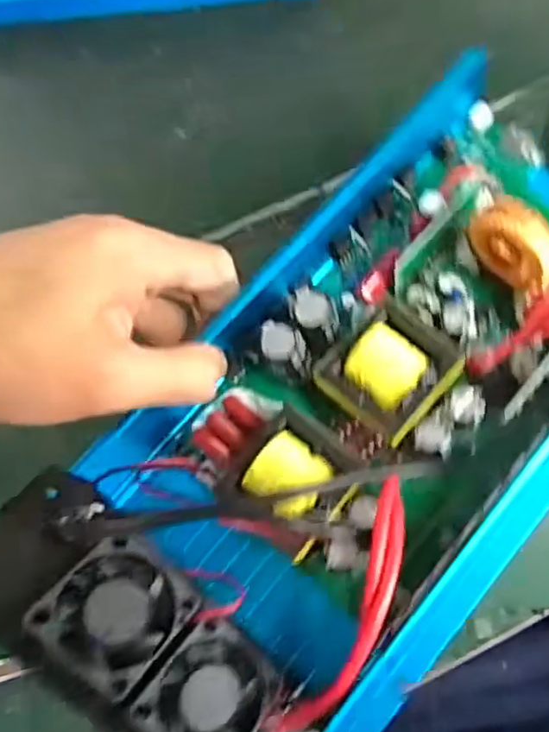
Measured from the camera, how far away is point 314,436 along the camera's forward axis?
24.6 centimetres

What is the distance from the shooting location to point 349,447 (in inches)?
9.59

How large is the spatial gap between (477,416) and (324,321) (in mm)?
72

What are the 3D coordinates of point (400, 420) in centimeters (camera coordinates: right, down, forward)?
(5.3, 2.3, 24.4)

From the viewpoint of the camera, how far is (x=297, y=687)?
0.235 m

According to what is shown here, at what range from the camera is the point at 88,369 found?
0.220 metres

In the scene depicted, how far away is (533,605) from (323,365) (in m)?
0.198

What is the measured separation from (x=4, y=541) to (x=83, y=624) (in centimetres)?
4.4

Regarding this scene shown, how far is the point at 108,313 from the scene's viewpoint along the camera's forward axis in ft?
0.742

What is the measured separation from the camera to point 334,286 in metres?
0.293

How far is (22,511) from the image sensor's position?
0.237 meters

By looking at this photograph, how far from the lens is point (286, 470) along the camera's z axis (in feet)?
0.789

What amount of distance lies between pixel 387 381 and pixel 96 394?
0.107m

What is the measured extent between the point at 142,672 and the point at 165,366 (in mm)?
102

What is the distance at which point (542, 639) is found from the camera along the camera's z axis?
465 mm

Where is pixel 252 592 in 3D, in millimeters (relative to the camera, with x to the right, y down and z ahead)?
(-7, 92, 249)

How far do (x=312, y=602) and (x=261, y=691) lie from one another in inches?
1.82

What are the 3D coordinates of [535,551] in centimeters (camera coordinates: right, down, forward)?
(15.1, 10.8, 32.8)
